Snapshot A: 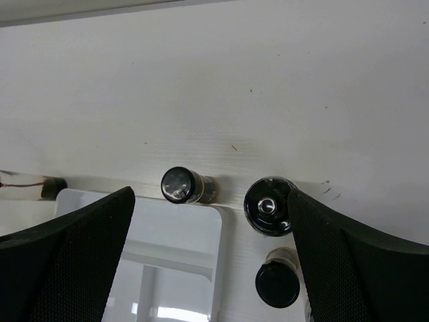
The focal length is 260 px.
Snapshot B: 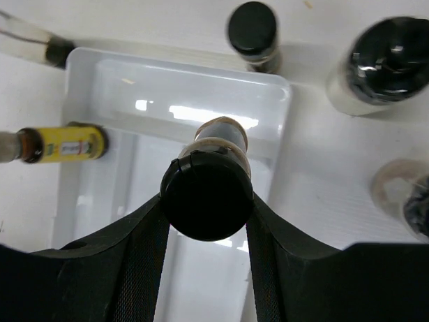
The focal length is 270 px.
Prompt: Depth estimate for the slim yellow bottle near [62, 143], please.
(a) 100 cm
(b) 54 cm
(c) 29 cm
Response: c

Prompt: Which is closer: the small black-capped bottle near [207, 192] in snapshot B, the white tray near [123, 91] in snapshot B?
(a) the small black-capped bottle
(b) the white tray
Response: a

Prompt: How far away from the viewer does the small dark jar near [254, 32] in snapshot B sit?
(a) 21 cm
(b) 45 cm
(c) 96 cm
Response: a

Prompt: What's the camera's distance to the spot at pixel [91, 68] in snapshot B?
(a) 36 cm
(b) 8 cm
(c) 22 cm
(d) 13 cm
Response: a

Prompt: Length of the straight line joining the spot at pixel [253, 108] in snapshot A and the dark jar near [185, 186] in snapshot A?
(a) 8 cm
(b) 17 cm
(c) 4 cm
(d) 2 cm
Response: b

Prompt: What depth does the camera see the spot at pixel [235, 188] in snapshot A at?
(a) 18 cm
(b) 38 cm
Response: b

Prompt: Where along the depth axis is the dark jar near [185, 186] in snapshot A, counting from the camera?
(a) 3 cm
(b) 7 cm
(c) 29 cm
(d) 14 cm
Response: c

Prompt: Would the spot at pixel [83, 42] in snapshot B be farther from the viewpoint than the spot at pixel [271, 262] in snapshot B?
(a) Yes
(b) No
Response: a

